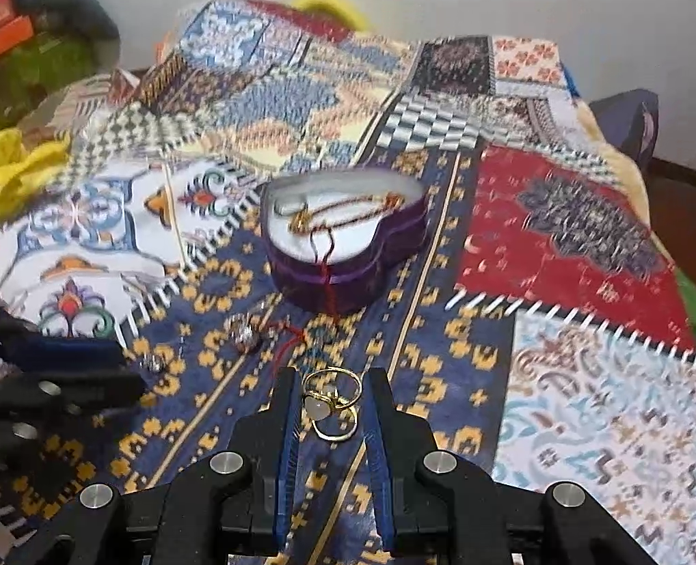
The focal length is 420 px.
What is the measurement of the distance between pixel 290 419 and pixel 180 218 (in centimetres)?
22.5

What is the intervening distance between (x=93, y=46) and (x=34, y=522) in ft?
6.338

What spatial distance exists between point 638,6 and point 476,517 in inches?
64.37

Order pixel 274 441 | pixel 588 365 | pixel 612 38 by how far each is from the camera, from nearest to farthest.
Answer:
pixel 274 441 → pixel 588 365 → pixel 612 38

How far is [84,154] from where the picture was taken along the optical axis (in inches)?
18.27

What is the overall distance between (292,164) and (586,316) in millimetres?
243

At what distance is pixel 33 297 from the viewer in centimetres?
18.8

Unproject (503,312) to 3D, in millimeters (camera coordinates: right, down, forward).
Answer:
(77, 15, 198)

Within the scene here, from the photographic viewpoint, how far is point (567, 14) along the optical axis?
3.482ft

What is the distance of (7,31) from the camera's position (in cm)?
92.3

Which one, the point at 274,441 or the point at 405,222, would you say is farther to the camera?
the point at 405,222

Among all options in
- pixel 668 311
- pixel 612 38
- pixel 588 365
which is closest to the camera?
pixel 588 365

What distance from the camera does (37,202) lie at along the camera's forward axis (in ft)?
1.192

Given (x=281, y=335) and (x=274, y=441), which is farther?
(x=281, y=335)

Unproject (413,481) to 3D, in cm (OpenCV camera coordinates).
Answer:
(1.3, 3.9, 7.6)

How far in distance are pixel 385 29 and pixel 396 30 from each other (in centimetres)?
3.6

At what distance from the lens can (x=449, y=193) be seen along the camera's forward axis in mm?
285

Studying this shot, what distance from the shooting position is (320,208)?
0.835 ft

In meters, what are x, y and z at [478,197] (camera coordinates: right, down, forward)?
(0.091, -0.059, 0.279)

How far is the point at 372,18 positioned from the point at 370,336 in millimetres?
1389

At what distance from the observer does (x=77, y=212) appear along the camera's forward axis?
24.7 centimetres

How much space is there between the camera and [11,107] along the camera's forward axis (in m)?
1.145
